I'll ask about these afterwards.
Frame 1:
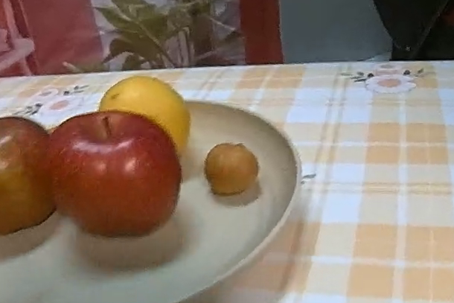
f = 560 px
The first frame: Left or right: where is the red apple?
Left.
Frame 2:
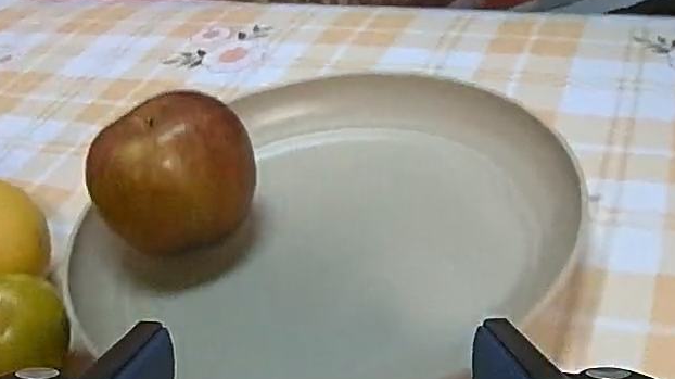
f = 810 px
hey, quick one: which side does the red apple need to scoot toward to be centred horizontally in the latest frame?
Right.
